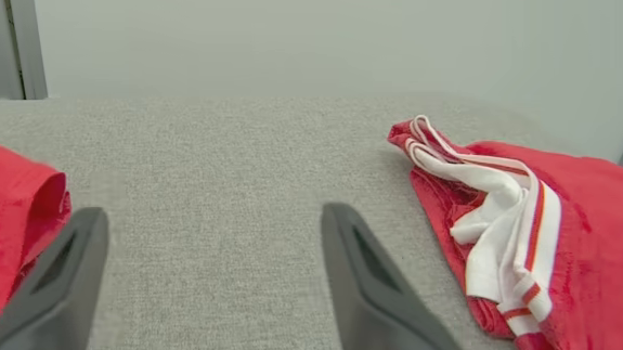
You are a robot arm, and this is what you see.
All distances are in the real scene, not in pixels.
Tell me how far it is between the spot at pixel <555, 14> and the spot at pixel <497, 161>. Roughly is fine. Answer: 618 mm
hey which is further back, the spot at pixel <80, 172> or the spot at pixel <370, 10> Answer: the spot at pixel <370, 10>
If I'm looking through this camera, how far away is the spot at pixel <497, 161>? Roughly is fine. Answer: 304 mm
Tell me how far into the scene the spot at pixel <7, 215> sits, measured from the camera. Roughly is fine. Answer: 212 mm
